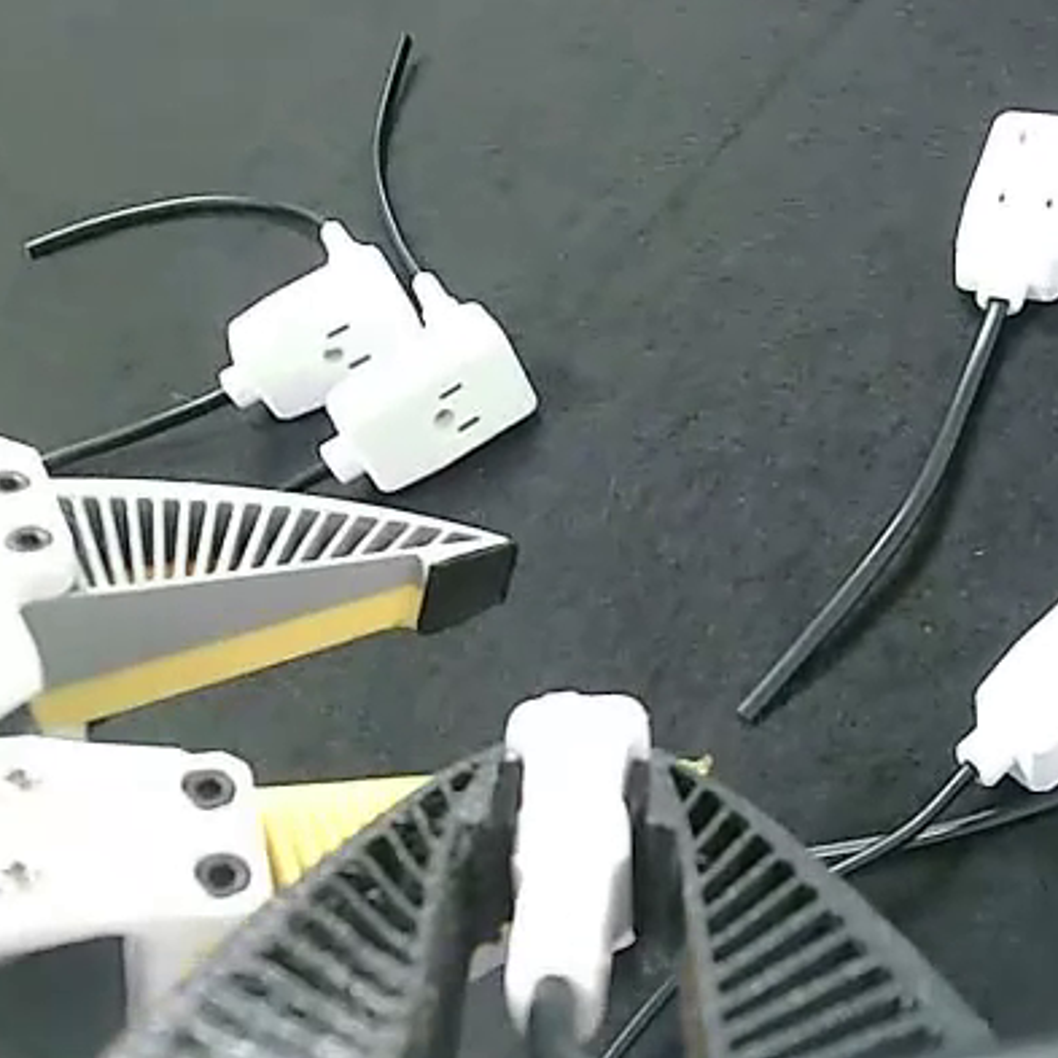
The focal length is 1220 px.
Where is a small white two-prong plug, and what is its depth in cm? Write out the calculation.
Position in the image: (566, 876)
Opposite edges: (512, 866), (631, 866)
Size in pixels = 631 - 512 = 119 px
Actual size ≈ 1.1 cm
Depth = focal length * actual size / size in pixels = 1220 * 1.1 / 119 = 11.3 cm
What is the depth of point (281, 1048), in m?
0.084
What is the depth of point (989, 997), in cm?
22.9
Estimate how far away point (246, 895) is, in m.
0.116
